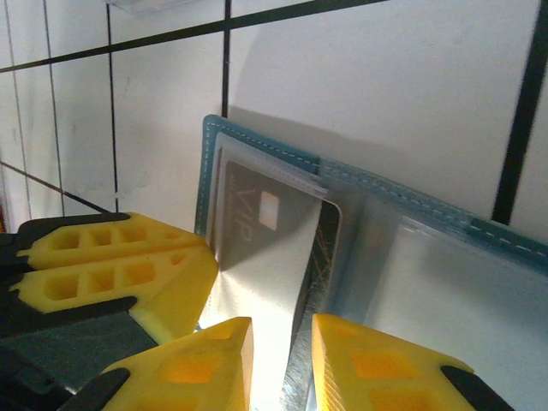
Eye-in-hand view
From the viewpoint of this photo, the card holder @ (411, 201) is 9.1 cm away.
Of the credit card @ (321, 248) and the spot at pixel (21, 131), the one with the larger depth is the spot at pixel (21, 131).
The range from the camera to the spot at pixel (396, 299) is 9.4 cm.
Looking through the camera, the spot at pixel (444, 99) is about 8.4 cm away.
